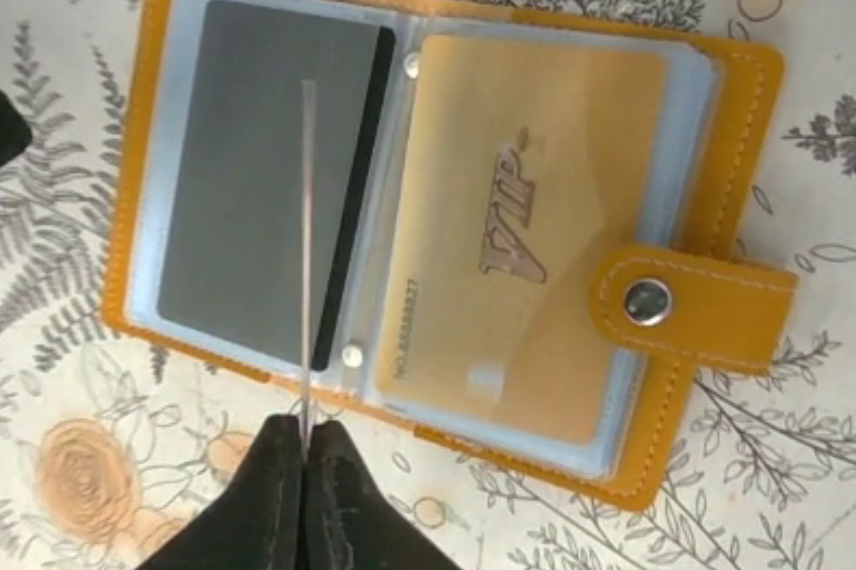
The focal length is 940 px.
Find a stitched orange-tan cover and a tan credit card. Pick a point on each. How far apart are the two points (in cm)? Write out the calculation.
Stitched orange-tan cover: at (625, 488), depth ≈ 21.1 cm
Tan credit card: at (536, 113), depth ≈ 20.4 cm
Offset in the image plane ≈ 8.6 cm
Depth offset = 21.1 - 20.4 = 0.7 cm
Total distance = √(offset in the image plane² + depth offset²) = √(8.6² + 0.7²) = 8.6 cm
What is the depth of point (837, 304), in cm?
19.3
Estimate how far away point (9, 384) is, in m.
0.301
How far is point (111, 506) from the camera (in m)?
0.288
